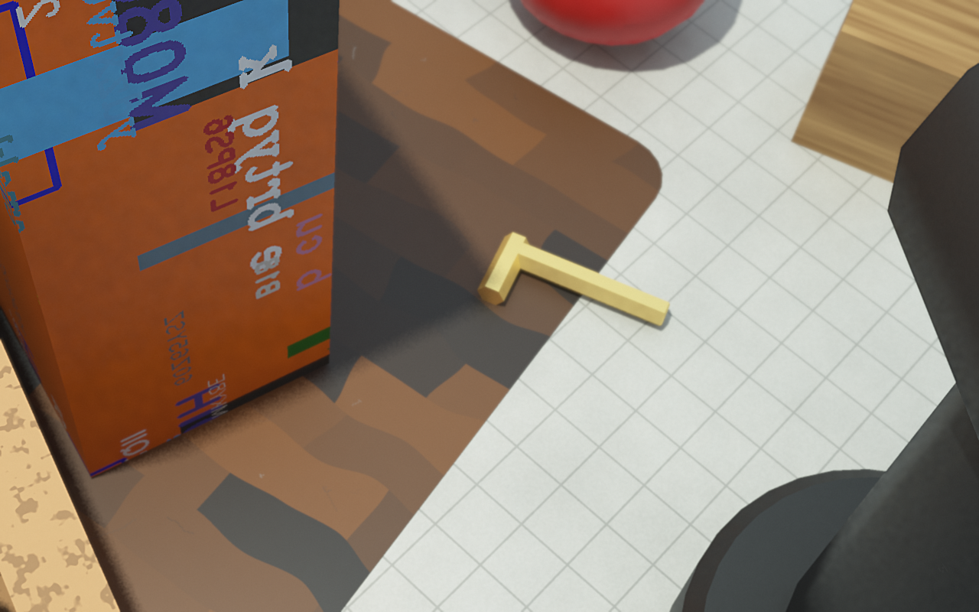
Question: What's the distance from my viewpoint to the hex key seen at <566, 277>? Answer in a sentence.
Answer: The camera is 38.0 centimeters from the hex key seen at <566, 277>.

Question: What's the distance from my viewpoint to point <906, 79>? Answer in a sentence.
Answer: The camera is 38.5 centimeters from point <906, 79>.

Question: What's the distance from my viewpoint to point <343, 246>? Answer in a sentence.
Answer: The camera is 38.4 centimeters from point <343, 246>.

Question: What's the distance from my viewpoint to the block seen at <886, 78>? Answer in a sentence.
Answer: The camera is 38.8 centimeters from the block seen at <886, 78>.

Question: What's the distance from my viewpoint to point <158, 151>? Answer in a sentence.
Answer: The camera is 25.9 centimeters from point <158, 151>.

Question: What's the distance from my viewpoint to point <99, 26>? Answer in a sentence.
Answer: The camera is 22.6 centimeters from point <99, 26>.

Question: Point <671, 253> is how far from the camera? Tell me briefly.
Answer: 39.5 centimeters or so.

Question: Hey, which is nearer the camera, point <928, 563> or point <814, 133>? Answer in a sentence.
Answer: That would be point <928, 563>.

